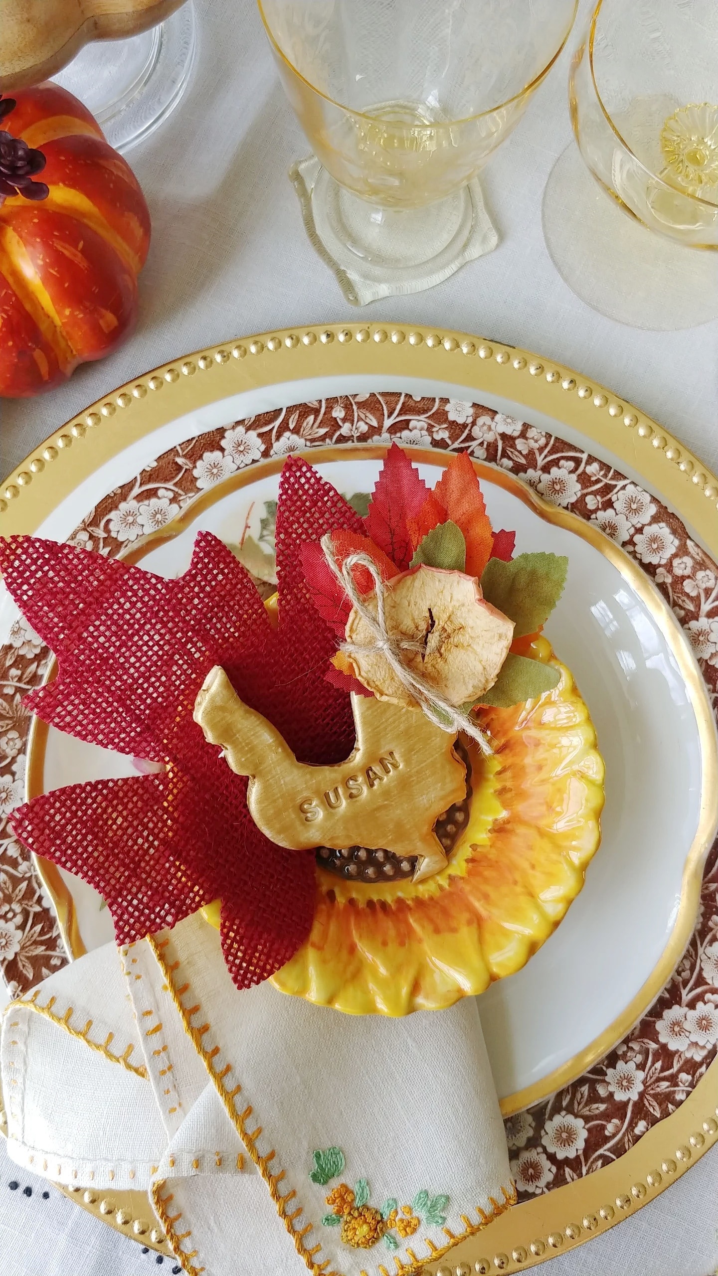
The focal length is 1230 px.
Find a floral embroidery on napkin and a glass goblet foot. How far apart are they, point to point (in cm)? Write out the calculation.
Floral embroidery on napkin: at (366, 1213), depth ≈ 40.5 cm
Glass goblet foot: at (390, 235), depth ≈ 52.8 cm
Difference across the image ≈ 36.3 cm
Depth difference = 52.8 - 40.5 = 12.3 cm
Total distance = √(difference across the image² + depth difference²) = √(36.3² + 12.3²) = 38.3 cm
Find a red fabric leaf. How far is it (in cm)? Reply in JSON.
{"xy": [301, 623], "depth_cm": 38.3}
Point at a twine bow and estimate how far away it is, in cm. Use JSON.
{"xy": [396, 647], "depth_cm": 33.8}
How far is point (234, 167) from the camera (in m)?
0.539
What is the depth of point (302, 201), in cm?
53.5
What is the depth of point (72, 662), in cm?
37.8
